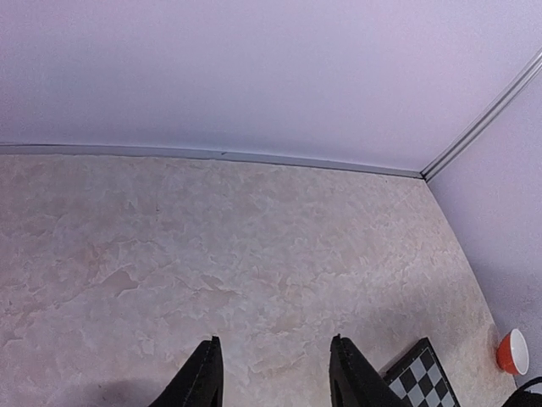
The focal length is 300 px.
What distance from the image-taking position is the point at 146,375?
257 millimetres

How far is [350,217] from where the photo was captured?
0.539 metres

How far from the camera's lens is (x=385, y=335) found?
41.6 centimetres

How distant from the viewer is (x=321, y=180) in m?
0.563

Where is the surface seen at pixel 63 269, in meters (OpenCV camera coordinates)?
(-0.237, 0.074, 0.277)

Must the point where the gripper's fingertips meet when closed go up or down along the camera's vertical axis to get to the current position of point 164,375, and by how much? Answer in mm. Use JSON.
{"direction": "down", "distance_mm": 129}

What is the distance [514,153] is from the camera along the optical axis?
60.0cm

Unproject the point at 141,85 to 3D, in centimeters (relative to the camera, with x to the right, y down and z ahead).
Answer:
(-17.3, -15.7, 35.1)

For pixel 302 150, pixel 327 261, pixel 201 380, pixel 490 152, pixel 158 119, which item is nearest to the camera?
pixel 201 380

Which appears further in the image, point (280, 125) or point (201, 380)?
point (280, 125)

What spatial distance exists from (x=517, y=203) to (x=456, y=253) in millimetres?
220

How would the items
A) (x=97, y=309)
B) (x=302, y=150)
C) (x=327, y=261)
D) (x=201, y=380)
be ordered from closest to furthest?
(x=201, y=380) → (x=97, y=309) → (x=327, y=261) → (x=302, y=150)

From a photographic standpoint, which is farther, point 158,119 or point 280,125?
point 280,125

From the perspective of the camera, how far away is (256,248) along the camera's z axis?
413 millimetres

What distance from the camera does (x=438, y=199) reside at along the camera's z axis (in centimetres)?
82.0

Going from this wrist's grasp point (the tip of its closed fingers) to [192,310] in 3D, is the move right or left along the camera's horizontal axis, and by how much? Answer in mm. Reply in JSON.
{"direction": "left", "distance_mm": 93}

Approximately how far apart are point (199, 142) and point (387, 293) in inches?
16.06

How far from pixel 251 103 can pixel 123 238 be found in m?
0.271

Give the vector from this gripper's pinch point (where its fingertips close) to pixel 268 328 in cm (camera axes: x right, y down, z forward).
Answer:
(-0.5, 10.4, 25.6)

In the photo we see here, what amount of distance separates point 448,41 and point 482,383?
67.9cm

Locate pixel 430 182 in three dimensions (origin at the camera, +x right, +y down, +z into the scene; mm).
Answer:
(495, -66, 844)

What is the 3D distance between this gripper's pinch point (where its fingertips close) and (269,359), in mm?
269

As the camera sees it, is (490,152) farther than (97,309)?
Yes

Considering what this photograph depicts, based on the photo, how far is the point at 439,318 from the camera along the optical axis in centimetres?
49.0

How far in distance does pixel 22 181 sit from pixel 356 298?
513 millimetres

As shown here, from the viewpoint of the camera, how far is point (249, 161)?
53.0 centimetres

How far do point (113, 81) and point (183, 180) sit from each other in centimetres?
17.3
